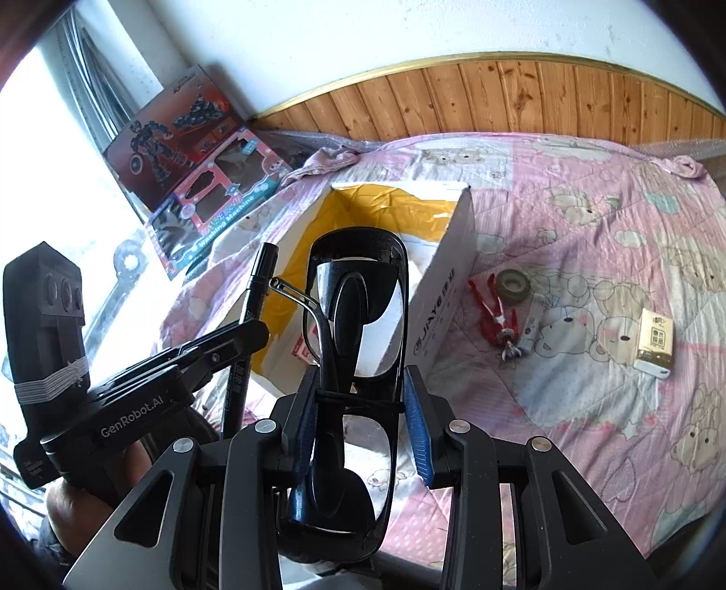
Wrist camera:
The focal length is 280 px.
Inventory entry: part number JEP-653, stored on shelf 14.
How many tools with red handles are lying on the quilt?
One
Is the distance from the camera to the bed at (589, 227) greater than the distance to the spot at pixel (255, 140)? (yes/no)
no
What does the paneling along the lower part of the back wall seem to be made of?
It seems to be made of wooden boards.
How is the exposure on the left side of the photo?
The left side is overexposed by bright light coming in from the window.
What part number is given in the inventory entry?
JEP-653
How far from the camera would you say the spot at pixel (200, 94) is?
623 mm
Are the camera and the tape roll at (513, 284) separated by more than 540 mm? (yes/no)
no
